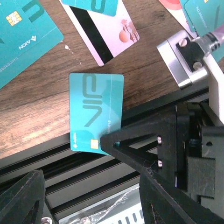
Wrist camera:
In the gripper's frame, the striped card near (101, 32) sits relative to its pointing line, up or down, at 6.8cm up.
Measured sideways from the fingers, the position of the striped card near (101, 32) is 0.9cm right.
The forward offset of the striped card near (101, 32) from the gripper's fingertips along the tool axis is 12.7cm.
